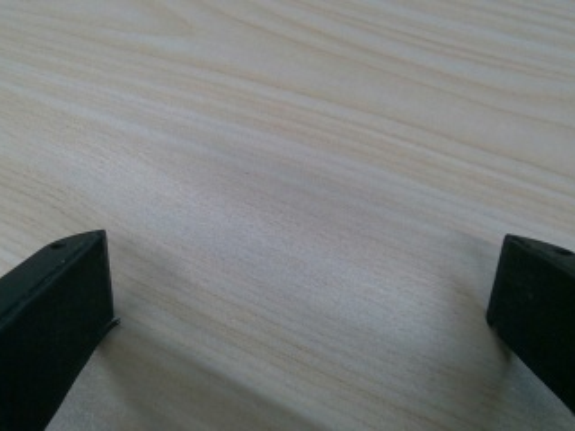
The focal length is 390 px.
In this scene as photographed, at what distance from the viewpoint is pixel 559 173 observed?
0.12 metres

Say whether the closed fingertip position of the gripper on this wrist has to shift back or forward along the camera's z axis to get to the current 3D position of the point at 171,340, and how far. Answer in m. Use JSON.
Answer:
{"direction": "back", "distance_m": 0.019}

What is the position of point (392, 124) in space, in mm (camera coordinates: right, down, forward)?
(33, -29, 126)

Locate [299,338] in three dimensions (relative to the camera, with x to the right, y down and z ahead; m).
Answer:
(0.003, 0.030, 0.096)

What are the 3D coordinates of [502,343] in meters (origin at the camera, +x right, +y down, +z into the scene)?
(0.052, 0.031, 0.099)

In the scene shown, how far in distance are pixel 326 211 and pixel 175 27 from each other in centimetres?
9.0

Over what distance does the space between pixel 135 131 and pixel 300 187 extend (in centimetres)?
5.5

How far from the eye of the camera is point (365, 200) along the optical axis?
11.4cm

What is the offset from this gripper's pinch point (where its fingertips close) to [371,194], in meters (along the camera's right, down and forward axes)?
(0.023, -0.014, 0.002)

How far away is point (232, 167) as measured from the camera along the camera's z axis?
0.380 ft

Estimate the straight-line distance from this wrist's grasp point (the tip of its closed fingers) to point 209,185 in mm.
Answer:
29

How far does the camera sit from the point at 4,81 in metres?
0.12

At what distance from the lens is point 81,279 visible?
6.5 cm

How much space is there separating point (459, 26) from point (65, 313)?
0.16m

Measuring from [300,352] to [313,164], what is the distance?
0.05 metres

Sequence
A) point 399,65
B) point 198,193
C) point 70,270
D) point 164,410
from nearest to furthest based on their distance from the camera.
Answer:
point 70,270 → point 164,410 → point 198,193 → point 399,65

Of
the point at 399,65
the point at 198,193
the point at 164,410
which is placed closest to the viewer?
the point at 164,410

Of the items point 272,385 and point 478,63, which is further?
point 478,63

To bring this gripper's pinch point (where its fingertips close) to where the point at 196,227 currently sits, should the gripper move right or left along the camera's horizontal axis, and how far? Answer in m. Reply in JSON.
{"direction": "left", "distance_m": 0.026}

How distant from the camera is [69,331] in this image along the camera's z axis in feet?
0.20

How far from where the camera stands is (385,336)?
0.10m

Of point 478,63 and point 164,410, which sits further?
point 478,63

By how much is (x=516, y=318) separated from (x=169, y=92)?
0.378 feet

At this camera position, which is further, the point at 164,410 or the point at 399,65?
the point at 399,65

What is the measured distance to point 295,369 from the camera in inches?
3.66

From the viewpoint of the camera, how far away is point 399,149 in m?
0.12

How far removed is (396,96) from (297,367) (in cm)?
9.1
